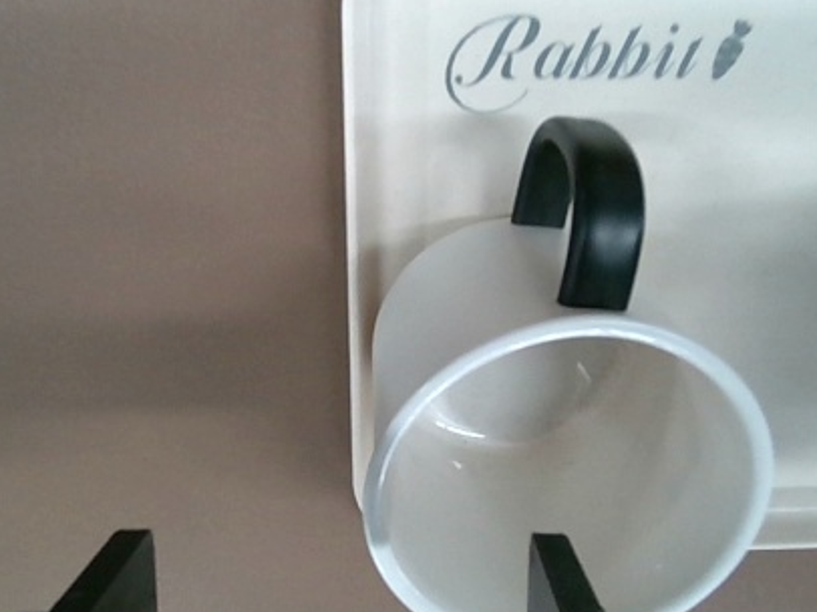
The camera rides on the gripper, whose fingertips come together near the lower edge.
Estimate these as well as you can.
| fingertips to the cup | 0.12 meters |
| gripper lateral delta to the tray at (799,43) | right: 0.13 meters |
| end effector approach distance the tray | 0.07 meters |
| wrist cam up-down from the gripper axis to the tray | up: 0.13 meters |
